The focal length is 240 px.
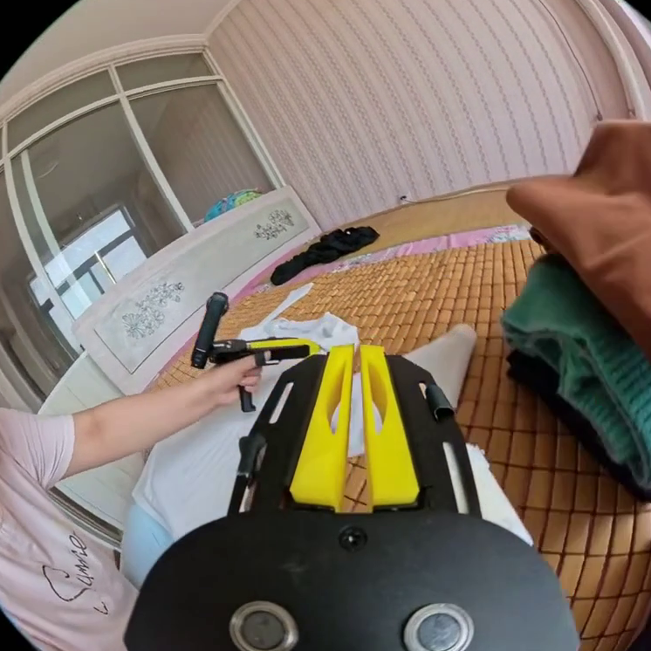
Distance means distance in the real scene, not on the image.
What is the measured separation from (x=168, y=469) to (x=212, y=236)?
1.486 meters

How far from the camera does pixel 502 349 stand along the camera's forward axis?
0.997ft

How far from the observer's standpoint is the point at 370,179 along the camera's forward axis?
1.618 metres

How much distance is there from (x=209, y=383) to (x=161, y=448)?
1.259ft

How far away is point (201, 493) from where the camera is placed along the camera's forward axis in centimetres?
36.4

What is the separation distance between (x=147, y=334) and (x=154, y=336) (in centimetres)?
4.3

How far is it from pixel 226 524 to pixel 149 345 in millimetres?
1543

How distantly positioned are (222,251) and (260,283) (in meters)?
0.382

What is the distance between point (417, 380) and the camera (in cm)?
8.8

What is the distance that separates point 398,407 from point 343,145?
6.562ft

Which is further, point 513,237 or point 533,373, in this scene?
point 513,237

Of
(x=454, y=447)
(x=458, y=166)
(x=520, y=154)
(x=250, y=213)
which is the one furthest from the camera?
(x=250, y=213)

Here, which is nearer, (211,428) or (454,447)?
(454,447)

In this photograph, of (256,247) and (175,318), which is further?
(256,247)

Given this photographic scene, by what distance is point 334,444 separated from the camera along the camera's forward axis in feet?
0.226

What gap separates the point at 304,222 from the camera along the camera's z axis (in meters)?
2.043

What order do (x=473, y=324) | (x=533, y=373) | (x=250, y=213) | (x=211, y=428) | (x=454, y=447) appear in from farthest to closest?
(x=250, y=213) > (x=211, y=428) > (x=473, y=324) > (x=533, y=373) > (x=454, y=447)

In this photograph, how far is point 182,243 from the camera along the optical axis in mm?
1414

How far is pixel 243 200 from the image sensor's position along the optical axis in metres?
1.834

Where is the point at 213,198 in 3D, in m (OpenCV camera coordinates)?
(-1.273, -1.422, 2.427)

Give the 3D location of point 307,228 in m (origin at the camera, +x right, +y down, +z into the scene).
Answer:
(-0.167, -0.845, 2.058)

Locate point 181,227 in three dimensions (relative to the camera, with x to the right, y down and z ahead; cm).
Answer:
(-101.5, -69.5, 151.0)

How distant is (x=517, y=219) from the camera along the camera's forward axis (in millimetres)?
628
